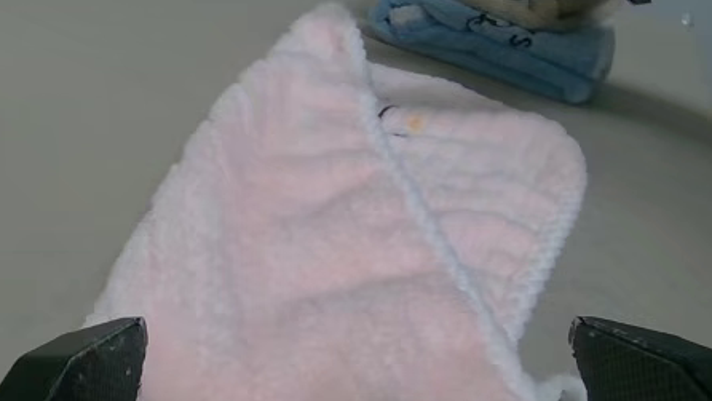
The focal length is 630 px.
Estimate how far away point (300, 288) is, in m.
0.20
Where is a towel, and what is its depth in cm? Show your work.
Pixel: (559, 64)
Endpoints: (369, 17), (609, 69)
Size in the image = √((609 - 369)² + (69 - 17)²) = 246 px
Actual size ≈ 15.8 cm
Distance from the camera = focal length · actual size / size in the image = 630 · 15.8 / 246 = 40.5 cm
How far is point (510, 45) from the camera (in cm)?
40.4
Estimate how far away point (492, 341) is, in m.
0.19
